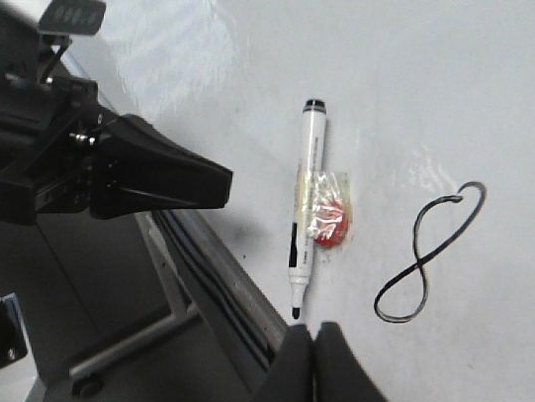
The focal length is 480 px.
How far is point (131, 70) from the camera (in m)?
0.572
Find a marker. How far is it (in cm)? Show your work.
Location: (313, 114)
Opposite edges: (295, 318), (316, 99)
Size in the image = √((316 - 295)² + (318 - 99)²) = 220 px
True size ≈ 14.5 cm
Distance from the camera = focal length · true size / size in the image = 480 · 14.5 / 220 = 31.6 cm
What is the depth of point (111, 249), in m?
1.184
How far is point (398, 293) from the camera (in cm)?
28.0
